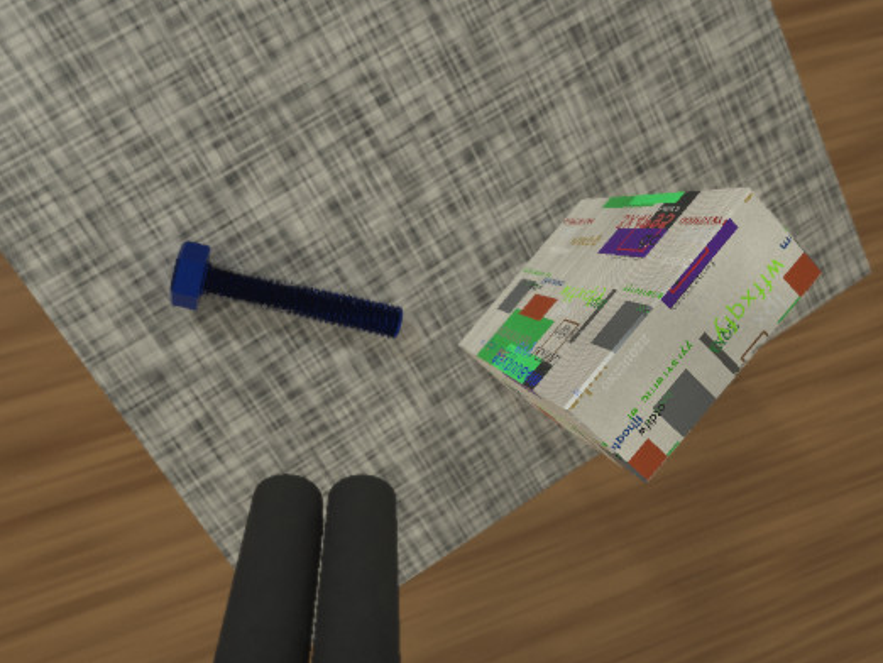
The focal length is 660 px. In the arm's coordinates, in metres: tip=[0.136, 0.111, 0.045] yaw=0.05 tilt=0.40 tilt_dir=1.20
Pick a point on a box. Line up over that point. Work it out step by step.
Box: pixel (643, 315)
Going straight down, the gripper lands at: (298, 386)
Gap right in the image ≈ 0.079 m
Gap up in the image ≈ 0.037 m
Image right, in the arm's axes = (cos(yaw), sin(yaw)) = (cos(0.05), sin(0.05)) = (0.999, 0.050)
Image up, in the arm's axes = (-sin(yaw), cos(yaw)) = (-0.050, 0.999)
Move = gap right × image right + gap up × image up = 0.079 × (0.999, 0.050) + 0.037 × (-0.050, 0.999) = (0.077, 0.041) m
Target = tip + move = (0.136, 0.111) + (0.077, 0.041) = (0.213, 0.152) m
Length of the move = √(0.077² + 0.041²) = 0.087 m
Lined up to begin with (within 0.02 m)? 0.087 ≥ 0.02, so no
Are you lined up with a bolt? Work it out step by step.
Bolt: pixel (276, 293)
Going straight down, the gripper lands at: (298, 386)
Gap right in the image ≈ -0.007 m
Gap up in the image ≈ 0.035 m
Image right, in the arm's axes = (cos(yaw), sin(yaw)) = (cos(0.05), sin(0.05)) = (0.999, 0.050)
Image up, in the arm's axes = (-sin(yaw), cos(yaw)) = (-0.050, 0.999)
Move = gap right × image right + gap up × image up = -0.007 × (0.999, 0.050) + 0.035 × (-0.050, 0.999) = (-0.009, 0.035) m
Target = tip + move = (0.136, 0.111) + (-0.009, 0.035) = (0.127, 0.146) m
Length of the move = √((-0.009)² + 0.035²) = 0.036 m
Lined up (within 0.02 m)? 0.036 ≥ 0.02, so no
